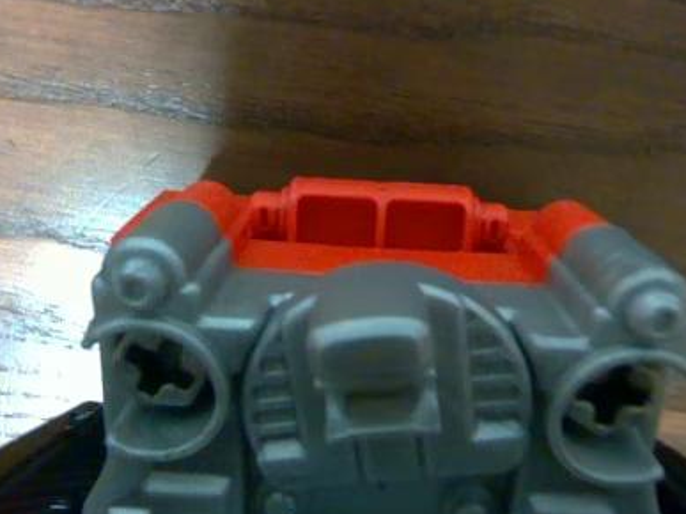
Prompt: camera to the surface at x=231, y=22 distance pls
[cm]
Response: 9.4 centimetres.

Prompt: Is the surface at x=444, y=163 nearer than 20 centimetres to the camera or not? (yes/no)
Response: Yes.

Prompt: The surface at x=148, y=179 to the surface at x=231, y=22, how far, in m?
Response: 0.031 metres.

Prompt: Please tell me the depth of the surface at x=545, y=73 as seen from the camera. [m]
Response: 0.095 metres.

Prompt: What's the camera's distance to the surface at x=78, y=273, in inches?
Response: 4.3 inches.

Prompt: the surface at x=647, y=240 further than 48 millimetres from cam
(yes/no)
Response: Yes.

